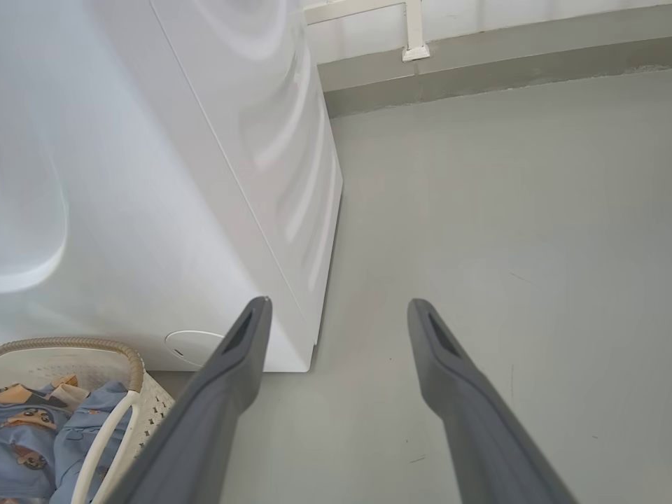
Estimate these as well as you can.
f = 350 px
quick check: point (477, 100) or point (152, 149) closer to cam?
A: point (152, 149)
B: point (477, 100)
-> A
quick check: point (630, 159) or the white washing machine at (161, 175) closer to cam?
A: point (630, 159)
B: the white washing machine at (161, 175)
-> B
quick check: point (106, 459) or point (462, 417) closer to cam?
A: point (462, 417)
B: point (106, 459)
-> A
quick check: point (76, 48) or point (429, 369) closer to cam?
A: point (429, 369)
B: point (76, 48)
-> A
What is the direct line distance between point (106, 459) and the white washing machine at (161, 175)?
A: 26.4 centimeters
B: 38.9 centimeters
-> A
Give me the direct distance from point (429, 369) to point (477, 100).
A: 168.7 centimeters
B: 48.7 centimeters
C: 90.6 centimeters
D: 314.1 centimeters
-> C
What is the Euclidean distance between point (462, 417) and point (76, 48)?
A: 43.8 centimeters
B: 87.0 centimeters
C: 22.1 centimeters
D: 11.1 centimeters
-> C
